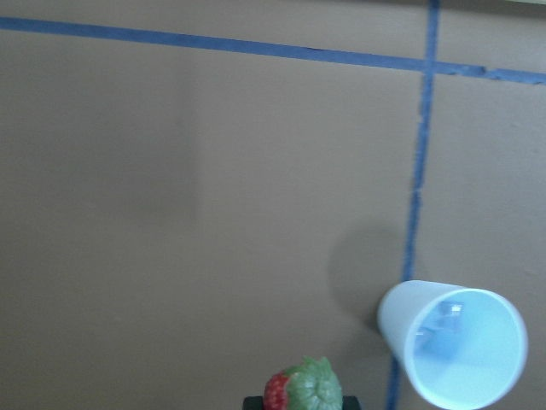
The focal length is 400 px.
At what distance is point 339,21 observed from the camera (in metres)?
0.322

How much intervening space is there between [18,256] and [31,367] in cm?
8.7

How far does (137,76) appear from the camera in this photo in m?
0.311

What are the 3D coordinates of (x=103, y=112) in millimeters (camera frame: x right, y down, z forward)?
(-133, -74, 310)

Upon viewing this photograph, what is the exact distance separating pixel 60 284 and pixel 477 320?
0.316m

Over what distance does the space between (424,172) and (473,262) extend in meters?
0.086

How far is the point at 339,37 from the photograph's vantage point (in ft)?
1.056

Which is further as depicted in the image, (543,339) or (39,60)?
(543,339)

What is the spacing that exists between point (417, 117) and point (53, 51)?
294mm

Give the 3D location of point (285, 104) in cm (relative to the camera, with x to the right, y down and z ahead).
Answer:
(1.0, -8.3, 31.9)

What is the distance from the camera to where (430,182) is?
32.8 cm

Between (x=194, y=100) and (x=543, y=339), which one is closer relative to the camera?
(x=194, y=100)

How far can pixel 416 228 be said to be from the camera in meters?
0.328

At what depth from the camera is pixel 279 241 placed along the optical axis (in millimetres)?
320

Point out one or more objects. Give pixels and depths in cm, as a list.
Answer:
- strawberry (305, 389): 14.9 cm
- cup (452, 345): 30.6 cm

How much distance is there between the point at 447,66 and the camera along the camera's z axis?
0.328 metres

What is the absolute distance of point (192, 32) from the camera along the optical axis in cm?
31.4
